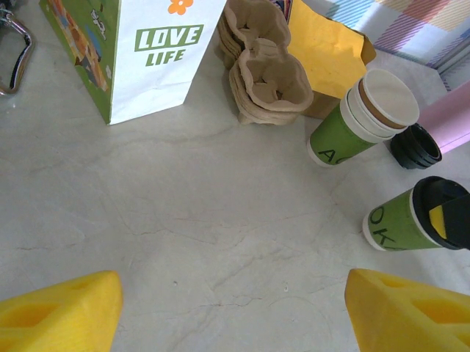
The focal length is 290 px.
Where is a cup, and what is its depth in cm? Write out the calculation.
Position in the image: (399, 225)
Opposite edges: (410, 189), (412, 249)
Span in the image = √((412 − 410)² + (249 − 189)²) = 60 px
Actual span ≈ 7.6 cm
Distance from the camera = focal length × actual span / span in the image = 290 × 7.6 / 60 = 36.7 cm
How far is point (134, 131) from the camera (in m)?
0.36
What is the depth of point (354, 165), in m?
0.49
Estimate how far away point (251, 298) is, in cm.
33.1
